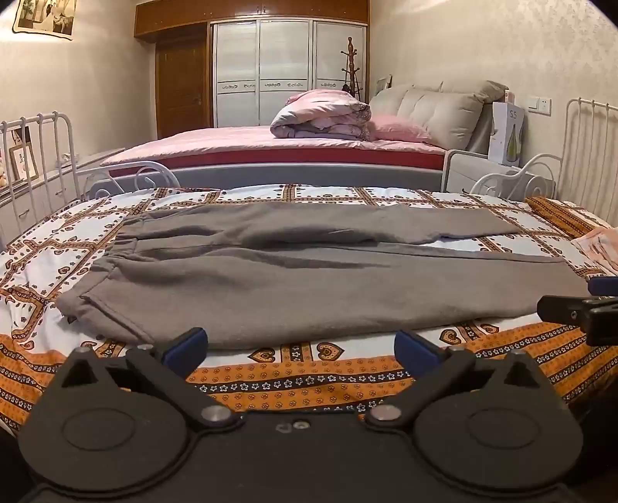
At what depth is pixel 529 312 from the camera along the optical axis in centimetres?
30.4

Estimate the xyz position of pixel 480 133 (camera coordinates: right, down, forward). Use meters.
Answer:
(0.995, -0.721, 1.263)

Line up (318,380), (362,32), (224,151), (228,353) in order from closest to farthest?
(318,380)
(228,353)
(224,151)
(362,32)

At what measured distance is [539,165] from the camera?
91.6 cm

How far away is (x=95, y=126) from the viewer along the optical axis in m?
2.325

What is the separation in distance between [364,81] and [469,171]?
10.237 ft

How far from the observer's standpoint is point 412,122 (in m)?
1.473

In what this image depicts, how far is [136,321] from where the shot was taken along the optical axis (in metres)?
0.273

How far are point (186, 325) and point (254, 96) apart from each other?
400.0 cm

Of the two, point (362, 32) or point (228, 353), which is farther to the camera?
point (362, 32)

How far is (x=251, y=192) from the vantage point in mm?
743

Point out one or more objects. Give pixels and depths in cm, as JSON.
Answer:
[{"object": "wardrobe", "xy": [290, 70], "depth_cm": 330.8}, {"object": "rolled quilt", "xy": [321, 116], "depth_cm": 137.6}]

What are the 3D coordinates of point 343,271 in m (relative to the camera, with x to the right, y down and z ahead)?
(0.056, 0.011, 0.386)

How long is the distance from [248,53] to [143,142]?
202.1cm

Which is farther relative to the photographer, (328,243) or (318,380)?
(328,243)

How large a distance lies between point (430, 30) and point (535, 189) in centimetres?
184.7

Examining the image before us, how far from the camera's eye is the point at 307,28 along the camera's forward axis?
2.999 metres

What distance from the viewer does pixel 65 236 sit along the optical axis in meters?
0.504
